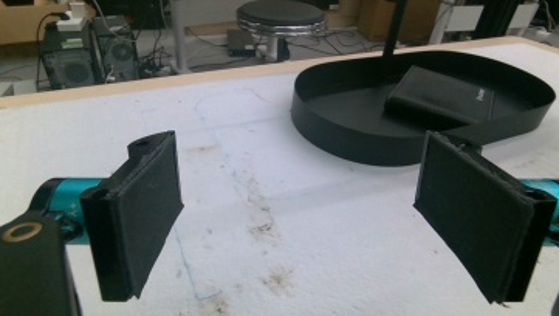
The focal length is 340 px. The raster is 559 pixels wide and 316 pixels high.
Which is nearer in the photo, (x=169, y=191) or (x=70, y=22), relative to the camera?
(x=169, y=191)

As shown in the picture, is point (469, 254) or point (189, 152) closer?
point (469, 254)

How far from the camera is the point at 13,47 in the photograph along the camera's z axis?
1.947 meters

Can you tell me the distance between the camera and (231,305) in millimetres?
178

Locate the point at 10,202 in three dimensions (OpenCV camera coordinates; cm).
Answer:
(-18.6, 3.0, 22.5)

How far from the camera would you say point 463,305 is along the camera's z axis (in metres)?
0.188

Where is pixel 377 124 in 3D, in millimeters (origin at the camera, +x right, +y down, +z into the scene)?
(98, -34, 342)

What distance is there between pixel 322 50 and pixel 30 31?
1930 millimetres

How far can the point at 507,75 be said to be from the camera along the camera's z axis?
1.358ft

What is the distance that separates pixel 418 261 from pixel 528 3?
8.426 feet

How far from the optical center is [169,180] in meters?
0.094

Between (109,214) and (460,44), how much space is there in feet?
2.267

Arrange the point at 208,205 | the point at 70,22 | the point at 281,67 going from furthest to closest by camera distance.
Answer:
the point at 70,22
the point at 281,67
the point at 208,205

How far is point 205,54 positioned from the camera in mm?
2173

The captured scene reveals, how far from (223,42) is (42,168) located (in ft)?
7.428

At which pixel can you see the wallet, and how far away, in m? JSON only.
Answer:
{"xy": [442, 95], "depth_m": 0.366}

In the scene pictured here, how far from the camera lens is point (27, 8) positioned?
1865 millimetres

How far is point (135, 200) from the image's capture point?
0.245 feet
